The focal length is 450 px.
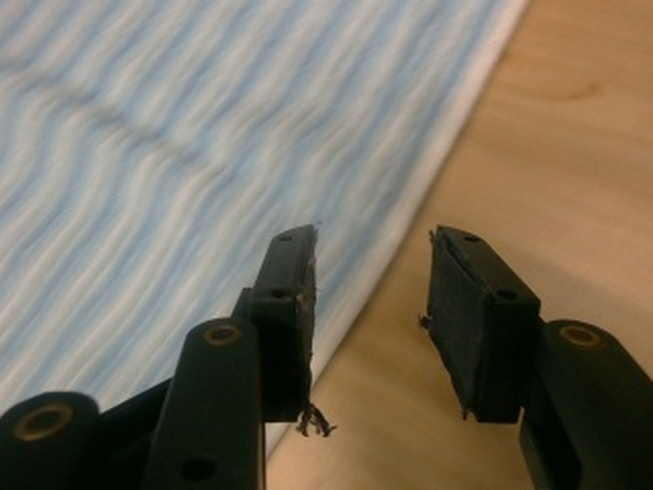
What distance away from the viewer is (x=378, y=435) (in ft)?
0.458

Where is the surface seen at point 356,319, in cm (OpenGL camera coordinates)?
(1.0, -2.5, -14.9)

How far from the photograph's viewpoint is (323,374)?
14.6cm

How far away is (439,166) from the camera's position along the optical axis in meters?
0.158

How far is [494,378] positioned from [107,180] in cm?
15.7

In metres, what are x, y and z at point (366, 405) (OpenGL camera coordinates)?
(0.013, -0.051, -0.142)

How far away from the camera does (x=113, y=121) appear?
0.585 ft

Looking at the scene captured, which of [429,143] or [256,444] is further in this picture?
[429,143]

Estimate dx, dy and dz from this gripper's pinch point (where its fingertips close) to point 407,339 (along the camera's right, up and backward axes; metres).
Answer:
(0.017, -0.025, -0.033)

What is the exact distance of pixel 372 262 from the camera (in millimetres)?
153

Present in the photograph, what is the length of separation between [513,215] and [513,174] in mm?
15

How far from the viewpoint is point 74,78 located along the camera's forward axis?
0.184 meters

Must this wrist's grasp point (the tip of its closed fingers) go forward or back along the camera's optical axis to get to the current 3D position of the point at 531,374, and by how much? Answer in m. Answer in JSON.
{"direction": "back", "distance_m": 0.039}

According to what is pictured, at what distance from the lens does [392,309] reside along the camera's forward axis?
0.486 ft

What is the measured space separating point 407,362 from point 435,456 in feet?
0.096

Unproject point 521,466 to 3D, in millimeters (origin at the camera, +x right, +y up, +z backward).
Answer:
(59, -67, -133)

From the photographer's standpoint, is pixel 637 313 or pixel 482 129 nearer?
pixel 637 313

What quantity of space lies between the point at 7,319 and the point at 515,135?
0.196m

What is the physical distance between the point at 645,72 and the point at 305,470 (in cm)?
18.0

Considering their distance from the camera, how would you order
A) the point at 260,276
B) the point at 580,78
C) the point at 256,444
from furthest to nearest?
the point at 580,78 → the point at 260,276 → the point at 256,444

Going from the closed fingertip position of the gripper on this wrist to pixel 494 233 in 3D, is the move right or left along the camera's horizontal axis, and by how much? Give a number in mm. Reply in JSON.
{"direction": "right", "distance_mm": 47}

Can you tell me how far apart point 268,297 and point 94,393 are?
11.1 cm

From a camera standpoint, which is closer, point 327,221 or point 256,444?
point 256,444

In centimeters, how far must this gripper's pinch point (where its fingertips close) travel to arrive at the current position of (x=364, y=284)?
4.0

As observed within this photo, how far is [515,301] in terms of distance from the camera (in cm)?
7.3

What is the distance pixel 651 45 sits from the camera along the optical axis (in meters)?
0.158

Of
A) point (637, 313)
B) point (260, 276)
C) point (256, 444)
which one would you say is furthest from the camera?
point (637, 313)
